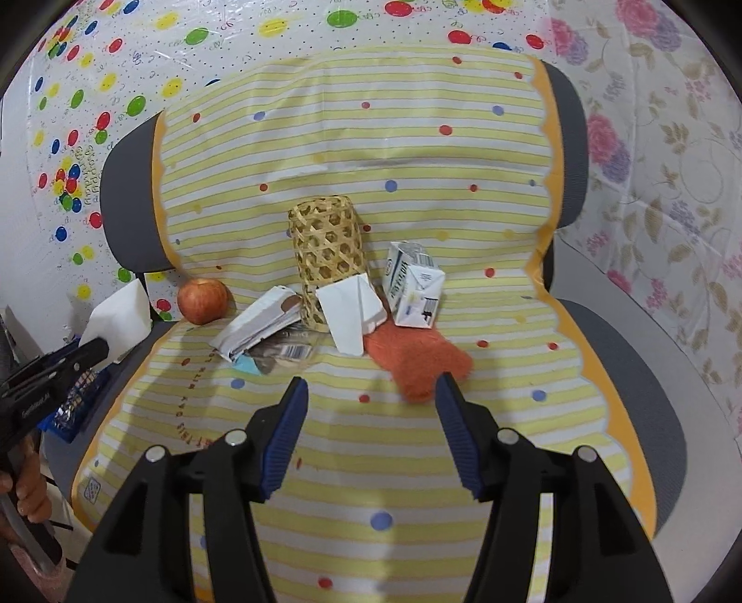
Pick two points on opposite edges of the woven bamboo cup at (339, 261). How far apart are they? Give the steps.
Real size: about 7.0 cm
Endpoints: (297, 268), (364, 258)
Size in the image = sqrt((364 - 297)^2 + (268 - 258)^2) = 68 px
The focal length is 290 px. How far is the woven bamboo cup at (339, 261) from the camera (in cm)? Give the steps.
Distance from the camera = focal length * real size / size in the image = 290 * 7.0 / 68 = 29.9 cm
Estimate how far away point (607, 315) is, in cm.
45.5
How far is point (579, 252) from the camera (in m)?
0.518
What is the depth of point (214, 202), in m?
0.315
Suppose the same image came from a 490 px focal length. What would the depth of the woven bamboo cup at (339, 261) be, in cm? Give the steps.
Distance from the camera = focal length * real size / size in the image = 490 * 7.0 / 68 = 50.4 cm
